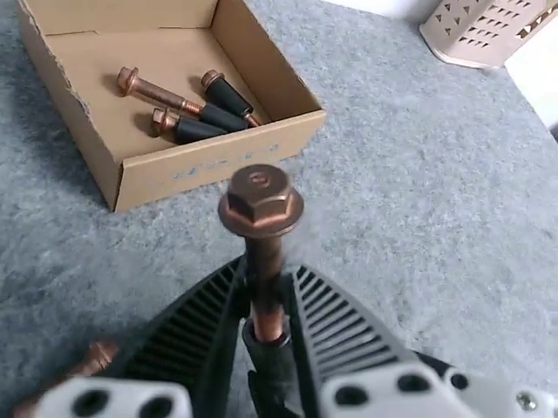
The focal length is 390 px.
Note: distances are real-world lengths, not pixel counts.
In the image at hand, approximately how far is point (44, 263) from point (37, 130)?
3.39 inches

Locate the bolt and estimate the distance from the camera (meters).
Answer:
[260, 252], 0.105 meters

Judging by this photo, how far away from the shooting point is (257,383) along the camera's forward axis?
5.53 inches

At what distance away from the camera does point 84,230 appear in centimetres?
21.7

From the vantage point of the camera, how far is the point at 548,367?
1.023 ft

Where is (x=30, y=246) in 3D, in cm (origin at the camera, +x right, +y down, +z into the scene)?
(-12.8, 1.9, 20.2)

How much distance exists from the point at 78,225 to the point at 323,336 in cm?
17.6

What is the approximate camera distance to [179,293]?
22.0 centimetres

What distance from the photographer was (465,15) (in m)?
0.475

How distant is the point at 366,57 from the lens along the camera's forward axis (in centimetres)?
42.8

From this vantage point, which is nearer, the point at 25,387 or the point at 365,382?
the point at 365,382

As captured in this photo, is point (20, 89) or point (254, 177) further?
point (20, 89)

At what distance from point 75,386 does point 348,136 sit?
308 millimetres

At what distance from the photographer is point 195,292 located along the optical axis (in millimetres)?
112

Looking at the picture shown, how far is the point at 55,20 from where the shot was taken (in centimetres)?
26.7

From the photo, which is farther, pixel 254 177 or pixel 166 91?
pixel 166 91

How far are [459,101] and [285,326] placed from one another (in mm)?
432

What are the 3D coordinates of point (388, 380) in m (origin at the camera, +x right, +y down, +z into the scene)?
(0.020, 0.032, 0.074)
